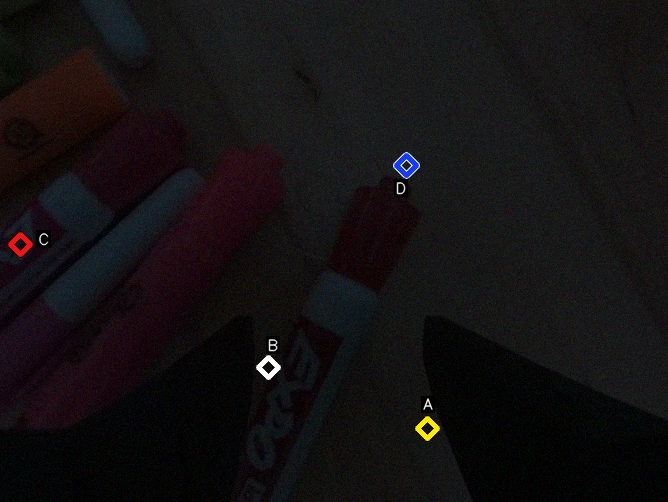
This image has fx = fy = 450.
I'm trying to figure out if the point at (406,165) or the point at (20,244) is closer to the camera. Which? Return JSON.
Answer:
{"answer": "point at (20,244)"}
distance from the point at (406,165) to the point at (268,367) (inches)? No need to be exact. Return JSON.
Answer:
{"answer_in": 3}
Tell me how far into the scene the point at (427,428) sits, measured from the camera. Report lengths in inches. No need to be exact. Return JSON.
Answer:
{"answer_in": 5}
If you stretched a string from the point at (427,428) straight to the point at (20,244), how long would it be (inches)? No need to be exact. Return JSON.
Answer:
{"answer_in": 5}
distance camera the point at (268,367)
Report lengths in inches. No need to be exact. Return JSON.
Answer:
{"answer_in": 5}
